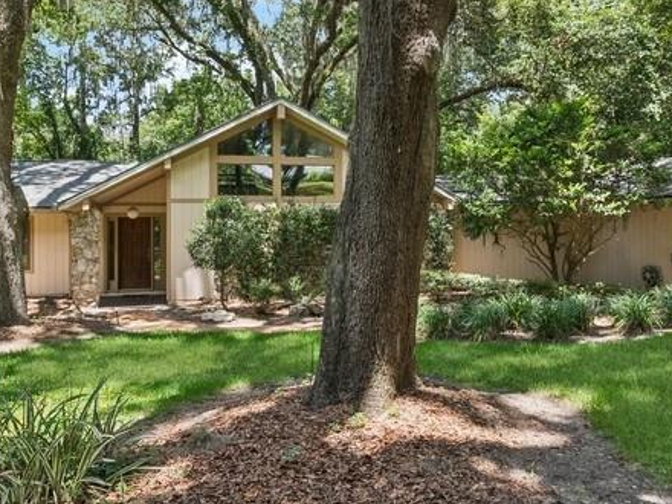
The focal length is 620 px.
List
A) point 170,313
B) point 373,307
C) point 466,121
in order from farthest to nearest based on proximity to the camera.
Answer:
point 466,121, point 170,313, point 373,307

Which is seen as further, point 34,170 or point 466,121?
point 466,121

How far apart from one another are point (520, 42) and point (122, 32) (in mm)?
13515

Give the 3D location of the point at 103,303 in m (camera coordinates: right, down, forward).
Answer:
(-5.53, 1.18, 14.41)

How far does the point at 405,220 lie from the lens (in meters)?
4.61

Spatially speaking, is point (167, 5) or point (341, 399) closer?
point (341, 399)

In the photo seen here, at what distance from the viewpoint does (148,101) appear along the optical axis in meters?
26.7

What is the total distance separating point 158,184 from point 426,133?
40.4 ft

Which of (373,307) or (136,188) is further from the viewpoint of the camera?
(136,188)

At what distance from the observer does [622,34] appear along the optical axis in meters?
13.0

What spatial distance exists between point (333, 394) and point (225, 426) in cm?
85

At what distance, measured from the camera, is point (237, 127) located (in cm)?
1365

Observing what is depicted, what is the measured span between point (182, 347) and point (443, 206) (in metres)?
8.17

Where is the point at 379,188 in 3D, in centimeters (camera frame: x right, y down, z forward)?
(31, -48, 454)

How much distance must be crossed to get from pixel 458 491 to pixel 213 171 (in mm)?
11436

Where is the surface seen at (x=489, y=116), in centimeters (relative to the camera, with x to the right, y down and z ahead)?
(348, -313, 1417)

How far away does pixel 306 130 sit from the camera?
46.8ft

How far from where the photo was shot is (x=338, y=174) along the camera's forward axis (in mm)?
14508

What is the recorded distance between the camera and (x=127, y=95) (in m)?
26.4

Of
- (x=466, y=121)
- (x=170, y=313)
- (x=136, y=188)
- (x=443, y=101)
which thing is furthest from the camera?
(x=466, y=121)

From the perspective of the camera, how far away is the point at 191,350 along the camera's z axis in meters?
9.03

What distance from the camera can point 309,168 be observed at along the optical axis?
567 inches

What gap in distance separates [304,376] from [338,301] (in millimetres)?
2424
